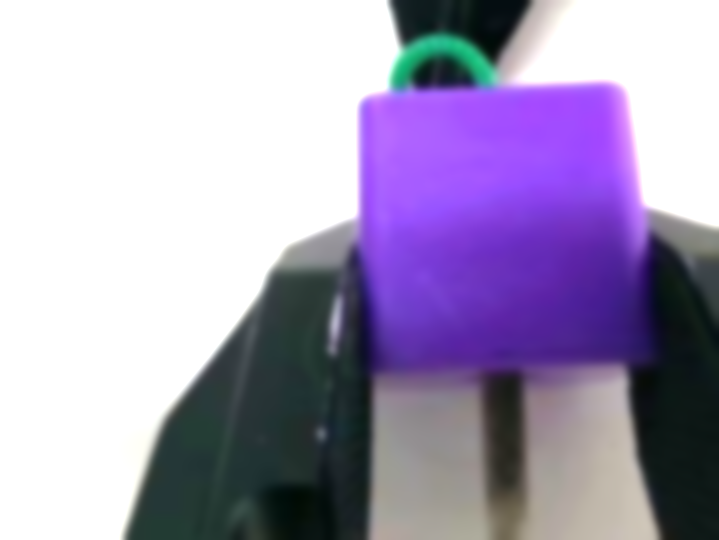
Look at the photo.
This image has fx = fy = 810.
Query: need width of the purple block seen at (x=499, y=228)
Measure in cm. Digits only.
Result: 2.8
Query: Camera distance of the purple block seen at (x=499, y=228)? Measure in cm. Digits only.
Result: 7.9
